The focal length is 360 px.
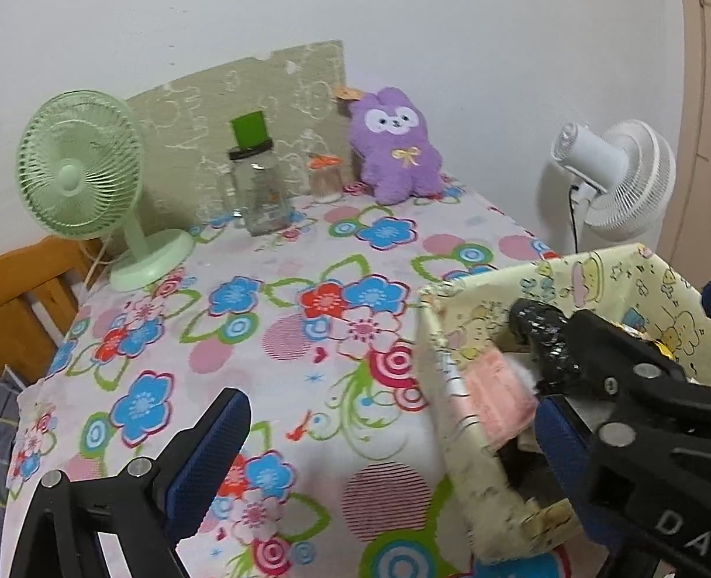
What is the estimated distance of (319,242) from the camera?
511 mm

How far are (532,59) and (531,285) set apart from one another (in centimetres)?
68.7

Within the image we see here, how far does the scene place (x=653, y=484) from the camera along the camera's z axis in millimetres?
39

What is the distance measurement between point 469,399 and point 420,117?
0.556m

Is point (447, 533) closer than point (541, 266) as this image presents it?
Yes

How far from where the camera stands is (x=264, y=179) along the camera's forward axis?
518 mm

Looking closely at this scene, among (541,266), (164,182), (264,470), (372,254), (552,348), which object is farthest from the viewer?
(164,182)

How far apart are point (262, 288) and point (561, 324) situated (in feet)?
1.146

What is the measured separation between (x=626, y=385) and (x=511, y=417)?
11.5cm

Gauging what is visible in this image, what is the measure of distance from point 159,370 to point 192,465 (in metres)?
0.325

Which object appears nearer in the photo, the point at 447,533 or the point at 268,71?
the point at 447,533

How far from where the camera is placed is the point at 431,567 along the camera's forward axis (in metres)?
0.165

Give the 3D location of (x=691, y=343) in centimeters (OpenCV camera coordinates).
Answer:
(23.3, 3.8, 16.7)

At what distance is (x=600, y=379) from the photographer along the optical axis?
7.9cm

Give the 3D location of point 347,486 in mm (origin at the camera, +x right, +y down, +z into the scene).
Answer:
(-8, 136, 223)

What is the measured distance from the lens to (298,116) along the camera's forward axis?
1.986 ft

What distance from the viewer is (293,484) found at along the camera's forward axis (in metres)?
0.229

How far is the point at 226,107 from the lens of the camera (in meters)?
0.564

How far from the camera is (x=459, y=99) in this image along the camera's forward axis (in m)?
0.641

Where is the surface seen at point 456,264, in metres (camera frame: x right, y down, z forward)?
(0.118, -0.029, 0.411)

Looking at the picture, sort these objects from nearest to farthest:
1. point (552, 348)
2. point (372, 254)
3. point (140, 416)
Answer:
point (552, 348), point (140, 416), point (372, 254)

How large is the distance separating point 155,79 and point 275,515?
2.222 ft

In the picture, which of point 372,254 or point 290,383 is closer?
point 290,383
